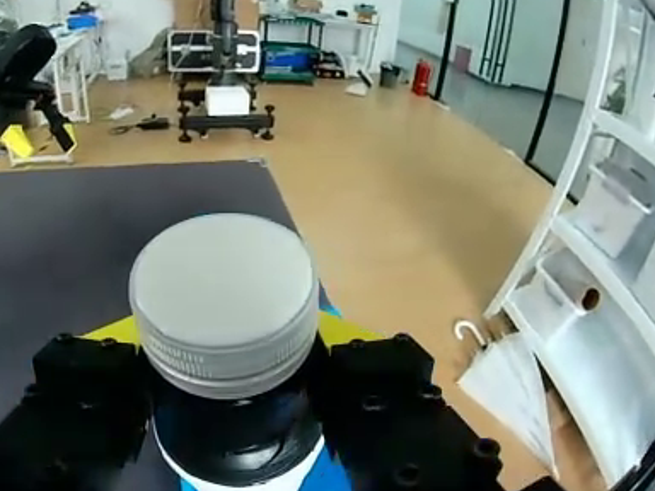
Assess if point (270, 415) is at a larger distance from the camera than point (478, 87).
no
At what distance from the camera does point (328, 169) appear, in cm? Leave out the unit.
231
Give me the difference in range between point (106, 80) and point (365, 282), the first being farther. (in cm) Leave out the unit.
144
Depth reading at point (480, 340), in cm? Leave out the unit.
144
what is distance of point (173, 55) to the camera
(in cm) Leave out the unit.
297
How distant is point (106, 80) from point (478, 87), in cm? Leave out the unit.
410
